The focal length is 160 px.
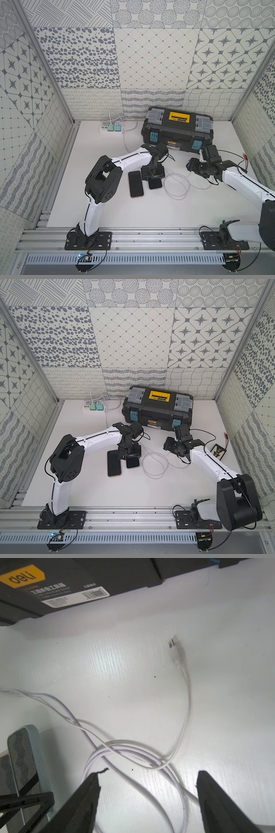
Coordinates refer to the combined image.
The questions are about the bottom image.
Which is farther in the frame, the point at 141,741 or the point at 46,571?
the point at 141,741

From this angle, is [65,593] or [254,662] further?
[65,593]

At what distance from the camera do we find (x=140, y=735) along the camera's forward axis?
0.618 feet

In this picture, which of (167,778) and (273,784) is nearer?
(273,784)

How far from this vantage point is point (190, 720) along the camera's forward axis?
0.162m

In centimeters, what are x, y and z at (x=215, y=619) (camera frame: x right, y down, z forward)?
(7.7, -6.9, 14.7)

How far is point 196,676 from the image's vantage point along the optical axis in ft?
0.517

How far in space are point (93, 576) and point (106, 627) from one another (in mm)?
57

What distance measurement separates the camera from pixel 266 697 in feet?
0.435

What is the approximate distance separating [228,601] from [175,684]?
0.088m

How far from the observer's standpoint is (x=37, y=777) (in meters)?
0.218

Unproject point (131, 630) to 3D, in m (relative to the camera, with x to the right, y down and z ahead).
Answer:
(-0.007, -0.072, 0.188)

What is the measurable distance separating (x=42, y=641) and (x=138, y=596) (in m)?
0.171

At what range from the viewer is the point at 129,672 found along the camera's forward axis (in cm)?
19.1

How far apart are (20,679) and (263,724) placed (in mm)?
351

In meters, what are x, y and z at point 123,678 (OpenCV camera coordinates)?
(-0.016, -0.019, 0.195)

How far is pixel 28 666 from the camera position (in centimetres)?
27.6

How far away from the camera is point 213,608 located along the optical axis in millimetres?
148

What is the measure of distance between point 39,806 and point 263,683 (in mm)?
286

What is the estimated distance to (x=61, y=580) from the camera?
0.158m

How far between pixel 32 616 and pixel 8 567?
118 millimetres
